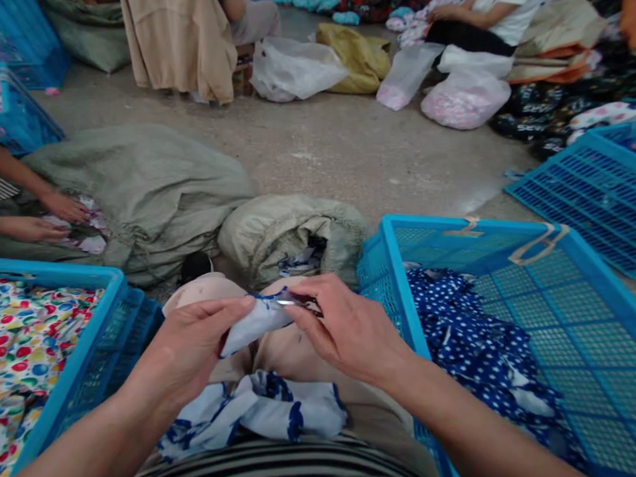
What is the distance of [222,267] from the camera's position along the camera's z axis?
938 mm

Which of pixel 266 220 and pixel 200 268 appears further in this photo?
pixel 200 268

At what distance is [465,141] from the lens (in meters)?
1.838

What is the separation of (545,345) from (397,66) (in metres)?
1.999

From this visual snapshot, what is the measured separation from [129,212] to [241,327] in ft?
2.401

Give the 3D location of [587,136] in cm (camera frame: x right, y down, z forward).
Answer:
(101.7, -52.1, 123.4)

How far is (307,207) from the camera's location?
2.678 feet

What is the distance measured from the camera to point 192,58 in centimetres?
118.4

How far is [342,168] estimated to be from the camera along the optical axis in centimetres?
141.6

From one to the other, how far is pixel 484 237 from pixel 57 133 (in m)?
1.610

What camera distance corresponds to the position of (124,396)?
17.1 centimetres

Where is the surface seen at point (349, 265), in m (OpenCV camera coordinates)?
(0.081, 0.098, 0.792)

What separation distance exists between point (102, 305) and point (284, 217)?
507mm

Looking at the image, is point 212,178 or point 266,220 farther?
point 212,178

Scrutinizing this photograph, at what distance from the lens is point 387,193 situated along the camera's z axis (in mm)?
1349

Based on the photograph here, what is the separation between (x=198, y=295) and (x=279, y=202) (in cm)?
50.9

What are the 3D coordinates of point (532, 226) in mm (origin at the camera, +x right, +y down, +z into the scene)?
(518, -39, 774)

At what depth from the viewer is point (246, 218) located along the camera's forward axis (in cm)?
77.4

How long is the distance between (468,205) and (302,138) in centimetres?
94.6

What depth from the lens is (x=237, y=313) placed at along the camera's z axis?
23.6 centimetres
